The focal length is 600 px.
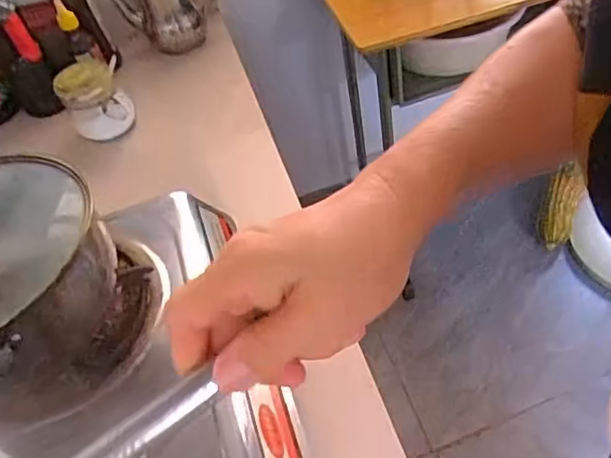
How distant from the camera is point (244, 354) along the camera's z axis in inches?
10.51

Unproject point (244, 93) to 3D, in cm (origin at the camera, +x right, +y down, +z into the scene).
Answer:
(-12.5, -29.6, 136.8)

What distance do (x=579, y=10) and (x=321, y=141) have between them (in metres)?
1.277

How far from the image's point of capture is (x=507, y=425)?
1.253m

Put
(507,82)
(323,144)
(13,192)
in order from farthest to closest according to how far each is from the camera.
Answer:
(323,144), (13,192), (507,82)

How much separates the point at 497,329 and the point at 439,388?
0.672ft

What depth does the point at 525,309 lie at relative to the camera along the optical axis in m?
1.384

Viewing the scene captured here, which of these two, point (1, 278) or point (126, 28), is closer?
point (1, 278)

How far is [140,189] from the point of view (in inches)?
58.11

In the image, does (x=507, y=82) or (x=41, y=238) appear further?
(x=41, y=238)

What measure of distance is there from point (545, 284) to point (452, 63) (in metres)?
0.617

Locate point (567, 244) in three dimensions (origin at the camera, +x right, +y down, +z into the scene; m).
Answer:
(0.673, 0.038, 1.454)

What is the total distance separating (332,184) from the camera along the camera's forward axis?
1.675m

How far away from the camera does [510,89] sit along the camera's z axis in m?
0.321

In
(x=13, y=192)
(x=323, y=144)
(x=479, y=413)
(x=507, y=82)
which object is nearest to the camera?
(x=507, y=82)

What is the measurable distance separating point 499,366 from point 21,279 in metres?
1.013

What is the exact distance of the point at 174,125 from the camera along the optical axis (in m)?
1.391

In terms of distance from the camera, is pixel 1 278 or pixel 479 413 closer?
pixel 1 278

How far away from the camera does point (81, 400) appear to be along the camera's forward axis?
0.636 meters

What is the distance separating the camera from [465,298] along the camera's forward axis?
54.68 inches

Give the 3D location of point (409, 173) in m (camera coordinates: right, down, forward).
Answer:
(0.052, -0.027, 0.290)

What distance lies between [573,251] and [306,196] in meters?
0.729

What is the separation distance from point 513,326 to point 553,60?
45.38 inches
